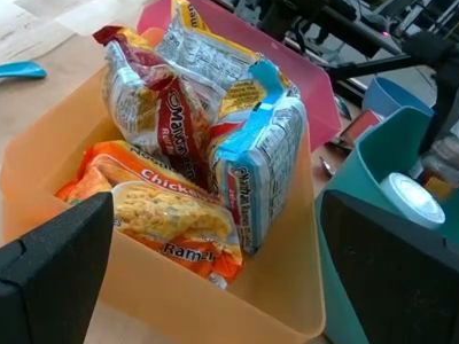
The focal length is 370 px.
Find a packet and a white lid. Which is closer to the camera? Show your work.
Packet: at (172, 217), depth ~ 21.7 cm
White lid: at (417, 205), depth ~ 24.7 cm
Comparison: 21.7 < 24.7
Answer: packet
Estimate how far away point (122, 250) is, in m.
0.182
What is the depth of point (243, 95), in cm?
27.9
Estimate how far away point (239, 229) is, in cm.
25.4
